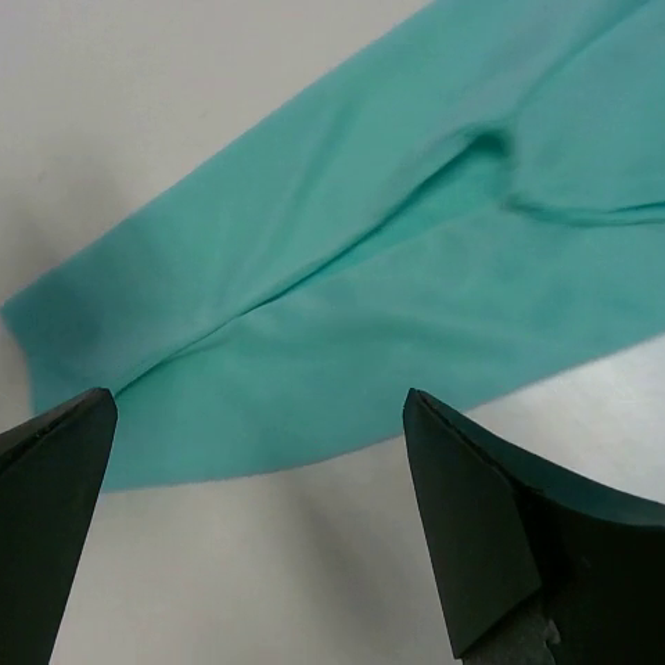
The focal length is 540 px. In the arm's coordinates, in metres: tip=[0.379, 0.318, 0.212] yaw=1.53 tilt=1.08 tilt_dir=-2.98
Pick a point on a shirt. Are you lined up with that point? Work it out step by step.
Shirt: pixel (392, 277)
Spot straight below the gripper: (376, 414)
Error right in the image ~ 0.012 m
Error up in the image ~ 0.082 m
Image right, in the arm's axes = (cos(yaw), sin(yaw)) = (cos(1.53), sin(1.53)) = (0.041, 0.999)
Image up, in the arm's axes = (-sin(yaw), cos(yaw)) = (-0.999, 0.041)
Move = error right * image right + error up * image up = 0.012 * (0.041, 0.999) + 0.082 * (-0.999, 0.041) = (-0.081, 0.015) m
Goal = tip + move = (0.379, 0.318) + (-0.081, 0.015) = (0.298, 0.333) m
Length of the move = sqrt((-0.081)**2 + 0.015**2) = 0.082 m
Lined up (within 0.02 m)? 0.082 >= 0.02, so no
